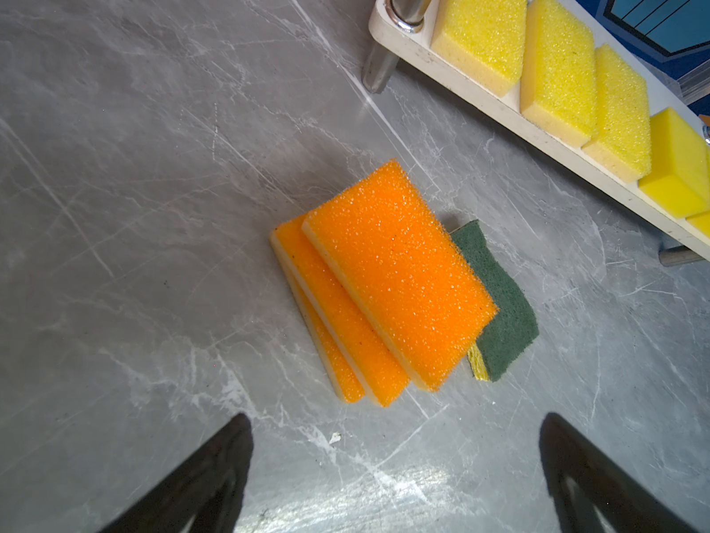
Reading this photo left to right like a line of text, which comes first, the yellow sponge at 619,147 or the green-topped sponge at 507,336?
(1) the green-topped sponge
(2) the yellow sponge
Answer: 1
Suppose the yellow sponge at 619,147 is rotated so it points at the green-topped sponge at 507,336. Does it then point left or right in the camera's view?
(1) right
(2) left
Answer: 2
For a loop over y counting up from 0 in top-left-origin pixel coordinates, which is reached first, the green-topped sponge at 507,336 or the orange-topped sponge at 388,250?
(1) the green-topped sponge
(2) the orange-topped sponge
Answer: 2
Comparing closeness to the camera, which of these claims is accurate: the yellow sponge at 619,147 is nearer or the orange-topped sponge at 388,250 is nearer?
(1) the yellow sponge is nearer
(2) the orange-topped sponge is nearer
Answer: 2
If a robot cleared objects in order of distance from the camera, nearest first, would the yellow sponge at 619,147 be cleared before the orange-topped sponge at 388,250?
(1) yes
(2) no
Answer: 2
